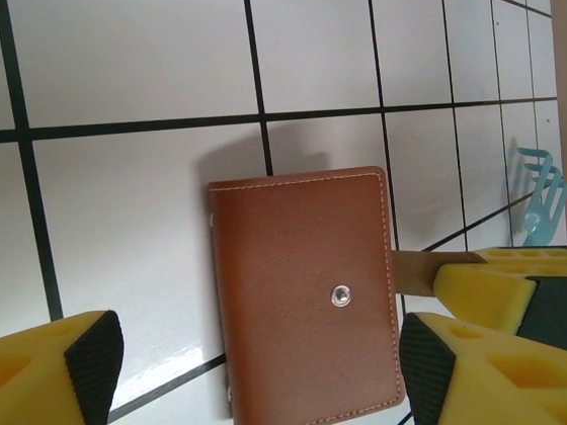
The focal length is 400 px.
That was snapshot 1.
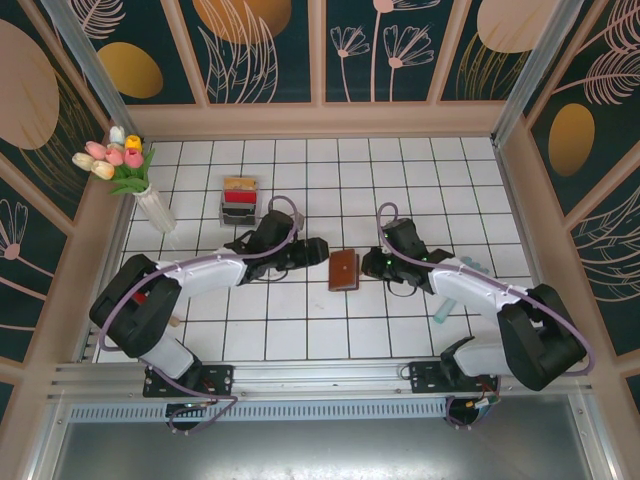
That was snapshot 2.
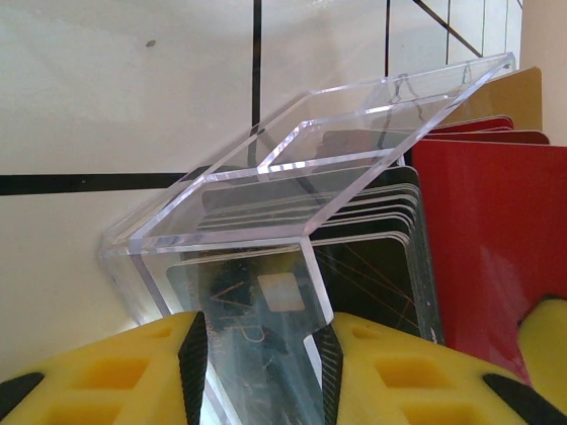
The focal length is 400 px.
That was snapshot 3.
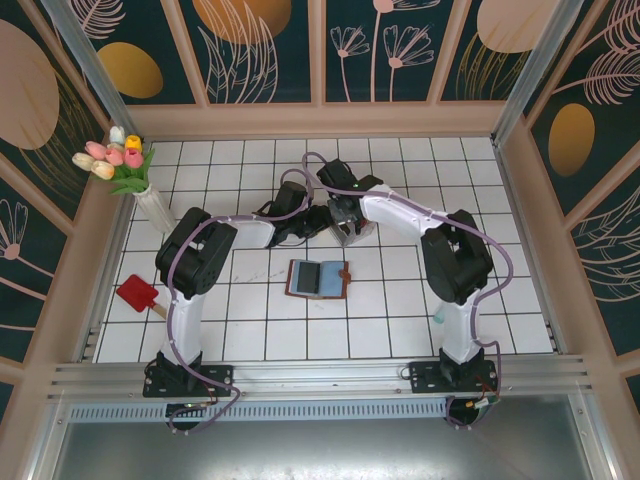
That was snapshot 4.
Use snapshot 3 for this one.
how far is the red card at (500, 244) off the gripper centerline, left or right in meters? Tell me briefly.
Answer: 0.062 metres to the right, approximately.
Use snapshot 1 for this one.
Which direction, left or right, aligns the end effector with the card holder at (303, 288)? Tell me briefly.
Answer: From what I can see, right.
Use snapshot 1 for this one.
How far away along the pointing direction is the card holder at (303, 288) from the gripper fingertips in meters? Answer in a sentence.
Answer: That'd be 0.057 metres.
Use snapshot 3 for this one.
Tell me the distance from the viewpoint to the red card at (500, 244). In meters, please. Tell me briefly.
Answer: 0.102 metres.
